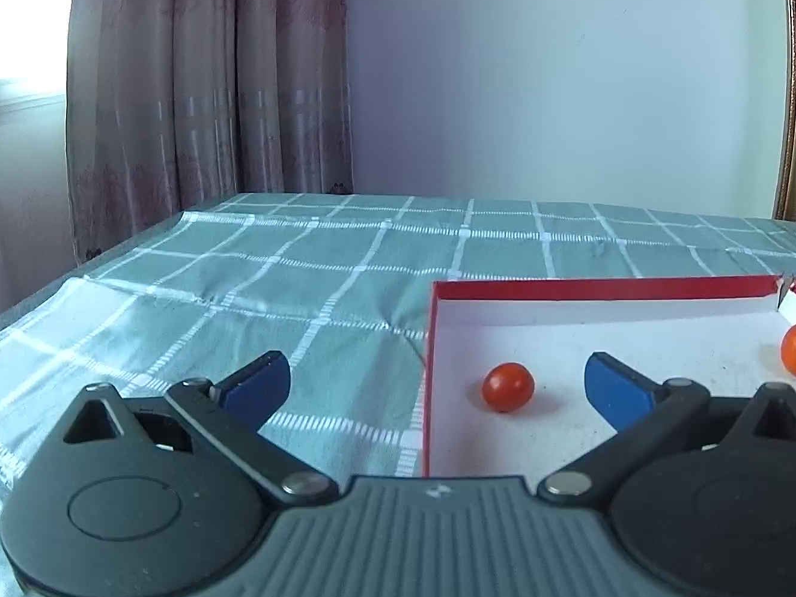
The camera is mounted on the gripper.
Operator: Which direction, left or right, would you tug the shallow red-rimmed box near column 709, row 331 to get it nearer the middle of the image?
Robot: Left
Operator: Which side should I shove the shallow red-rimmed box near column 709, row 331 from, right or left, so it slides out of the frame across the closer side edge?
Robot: Left
